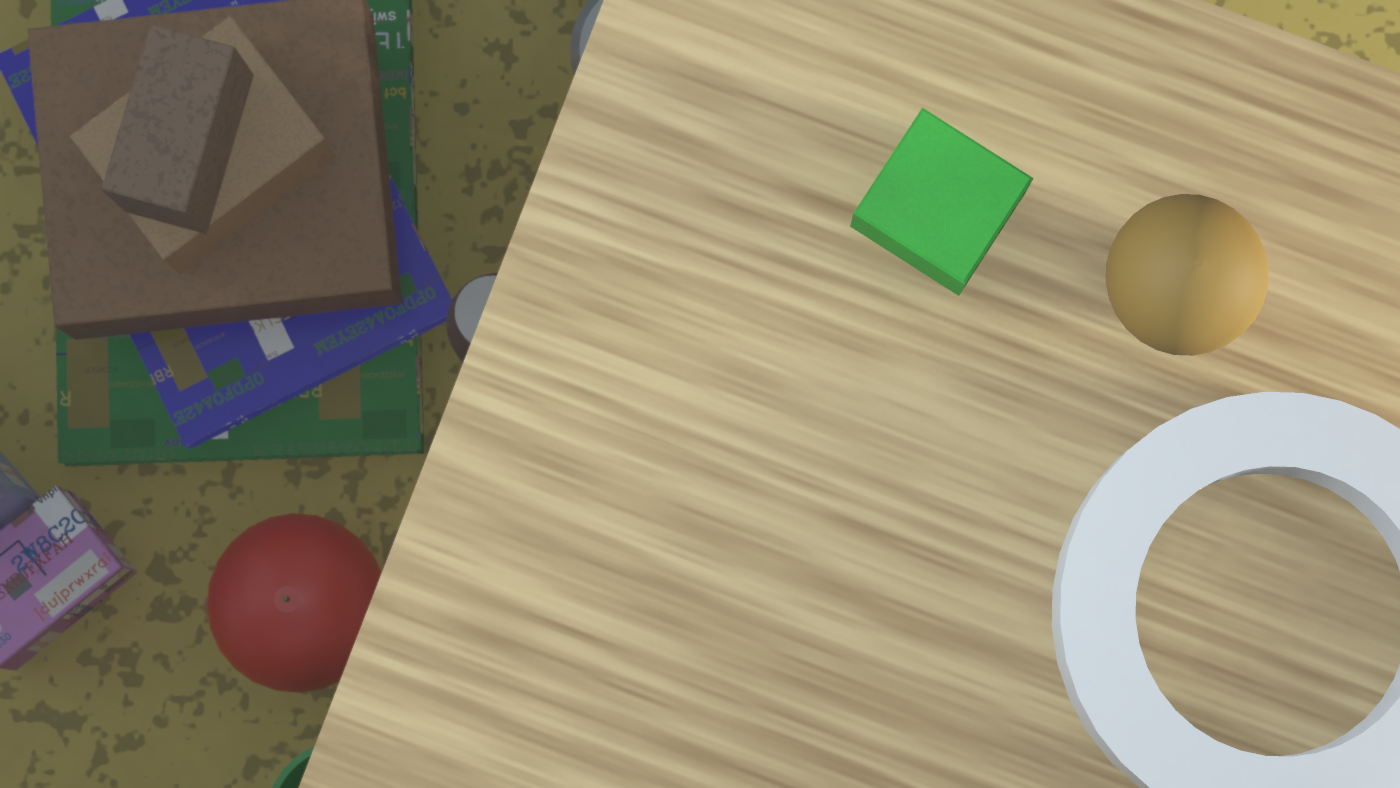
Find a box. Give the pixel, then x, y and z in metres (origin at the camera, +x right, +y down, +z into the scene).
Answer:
(273, 253), at (-0.181, -0.060, 1.472)

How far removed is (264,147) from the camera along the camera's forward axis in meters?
1.431

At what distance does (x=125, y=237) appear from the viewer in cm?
147.3

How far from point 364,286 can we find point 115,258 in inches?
4.19

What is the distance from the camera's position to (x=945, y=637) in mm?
931

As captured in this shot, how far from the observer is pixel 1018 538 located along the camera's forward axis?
36.78 inches

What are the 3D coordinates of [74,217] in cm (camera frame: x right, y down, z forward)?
(-26.6, -7.5, 147.4)

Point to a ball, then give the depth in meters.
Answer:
(1187,274), 0.898 meters

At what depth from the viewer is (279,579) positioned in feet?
4.820

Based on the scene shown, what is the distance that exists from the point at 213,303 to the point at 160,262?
2.9cm

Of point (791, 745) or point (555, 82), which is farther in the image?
point (555, 82)

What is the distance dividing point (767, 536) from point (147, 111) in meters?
0.521

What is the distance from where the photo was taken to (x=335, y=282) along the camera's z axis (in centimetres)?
147.1

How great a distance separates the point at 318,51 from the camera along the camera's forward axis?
1.481 m

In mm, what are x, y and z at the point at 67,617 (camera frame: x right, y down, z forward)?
(-275, 97, 1511)

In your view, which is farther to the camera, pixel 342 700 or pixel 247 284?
pixel 247 284

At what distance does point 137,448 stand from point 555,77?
0.250m

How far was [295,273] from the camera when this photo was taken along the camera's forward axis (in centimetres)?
147.1

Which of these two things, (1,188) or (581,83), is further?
(1,188)
